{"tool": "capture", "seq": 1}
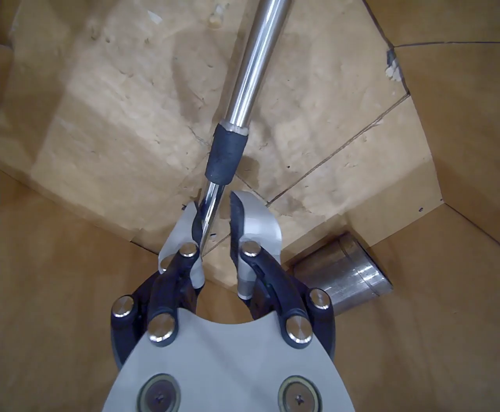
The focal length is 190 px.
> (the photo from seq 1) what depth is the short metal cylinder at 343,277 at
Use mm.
About 140 millimetres
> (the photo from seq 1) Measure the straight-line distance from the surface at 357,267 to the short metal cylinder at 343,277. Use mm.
About 13 millimetres
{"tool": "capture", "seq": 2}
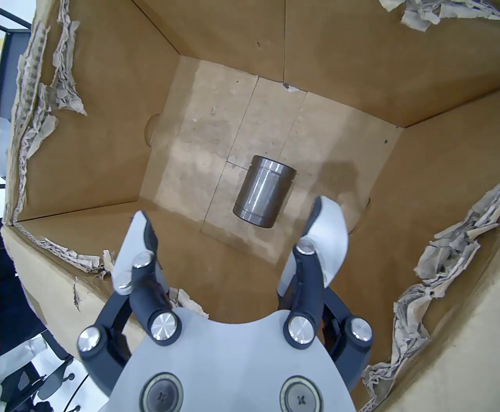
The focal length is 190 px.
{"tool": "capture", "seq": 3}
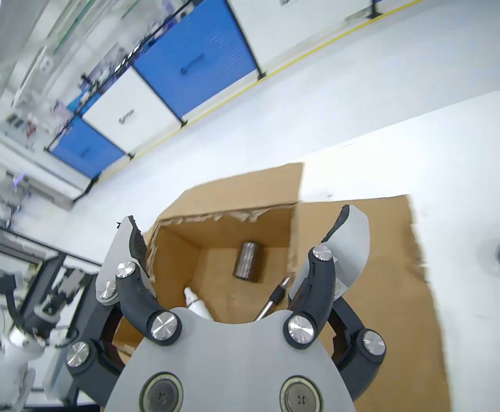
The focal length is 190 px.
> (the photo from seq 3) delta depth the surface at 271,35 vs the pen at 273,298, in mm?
About 1799 millimetres
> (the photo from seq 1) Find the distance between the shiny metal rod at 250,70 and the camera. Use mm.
About 88 millimetres
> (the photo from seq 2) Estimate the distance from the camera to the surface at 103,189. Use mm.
About 220 millimetres
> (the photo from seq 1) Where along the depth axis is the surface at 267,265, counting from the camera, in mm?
About 80 millimetres
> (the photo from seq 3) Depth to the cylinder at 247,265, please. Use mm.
About 373 millimetres
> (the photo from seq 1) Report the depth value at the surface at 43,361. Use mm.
About 82 millimetres
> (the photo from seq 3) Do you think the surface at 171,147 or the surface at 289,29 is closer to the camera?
The surface at 289,29
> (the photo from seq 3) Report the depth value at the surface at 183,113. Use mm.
About 2928 millimetres
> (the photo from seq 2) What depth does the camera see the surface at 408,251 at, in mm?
About 116 millimetres
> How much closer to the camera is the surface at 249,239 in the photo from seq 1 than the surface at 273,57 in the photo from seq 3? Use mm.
2222 millimetres
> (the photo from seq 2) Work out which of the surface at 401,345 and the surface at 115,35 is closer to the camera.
The surface at 401,345
